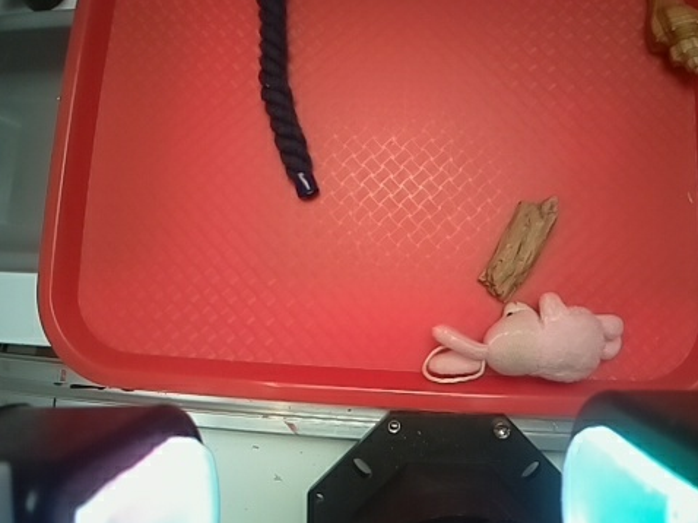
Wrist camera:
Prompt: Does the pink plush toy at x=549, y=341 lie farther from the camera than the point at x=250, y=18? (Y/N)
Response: N.

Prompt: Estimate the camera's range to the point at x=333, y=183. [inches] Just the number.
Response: 11.5

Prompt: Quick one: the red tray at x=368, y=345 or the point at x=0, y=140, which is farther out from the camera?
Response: point at x=0, y=140

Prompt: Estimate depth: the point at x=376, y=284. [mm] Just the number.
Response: 285

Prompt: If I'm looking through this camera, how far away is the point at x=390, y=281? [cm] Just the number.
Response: 28.4

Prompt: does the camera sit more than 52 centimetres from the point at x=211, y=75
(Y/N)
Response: N.

